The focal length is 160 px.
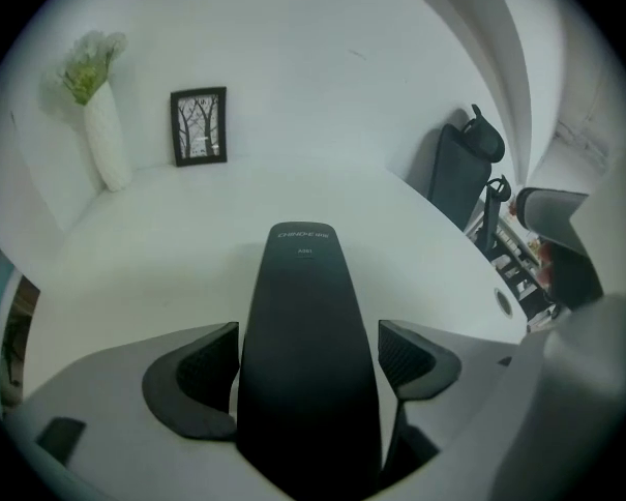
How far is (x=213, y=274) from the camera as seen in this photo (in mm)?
127

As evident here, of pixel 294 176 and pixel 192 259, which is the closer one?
pixel 192 259

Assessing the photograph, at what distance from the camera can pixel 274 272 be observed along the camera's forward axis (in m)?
0.10

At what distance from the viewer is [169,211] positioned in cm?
16.3

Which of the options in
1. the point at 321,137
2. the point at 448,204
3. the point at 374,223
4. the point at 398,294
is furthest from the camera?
the point at 448,204

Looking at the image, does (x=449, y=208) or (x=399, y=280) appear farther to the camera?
(x=449, y=208)

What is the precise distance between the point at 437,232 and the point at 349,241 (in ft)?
0.71

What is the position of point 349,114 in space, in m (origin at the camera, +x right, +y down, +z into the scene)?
(0.091, -0.340, 0.310)

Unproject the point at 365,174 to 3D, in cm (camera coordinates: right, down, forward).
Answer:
(14.2, -20.4, 38.3)

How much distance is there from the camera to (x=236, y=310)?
113mm

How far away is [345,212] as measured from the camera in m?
0.23

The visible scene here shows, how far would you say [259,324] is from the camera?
8.3cm

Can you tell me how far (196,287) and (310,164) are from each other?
1.147ft

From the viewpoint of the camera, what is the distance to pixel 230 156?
29.6 cm

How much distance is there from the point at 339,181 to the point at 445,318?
298mm

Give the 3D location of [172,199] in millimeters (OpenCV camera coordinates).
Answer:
(-209, -75, 179)

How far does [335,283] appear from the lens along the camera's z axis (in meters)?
0.11

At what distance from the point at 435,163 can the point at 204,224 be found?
0.69 m

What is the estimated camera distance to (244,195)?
0.704 ft

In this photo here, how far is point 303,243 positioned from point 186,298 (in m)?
0.11

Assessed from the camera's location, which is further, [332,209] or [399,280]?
[332,209]

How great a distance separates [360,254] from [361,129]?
38.1 cm

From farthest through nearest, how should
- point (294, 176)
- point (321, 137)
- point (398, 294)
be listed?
1. point (321, 137)
2. point (294, 176)
3. point (398, 294)
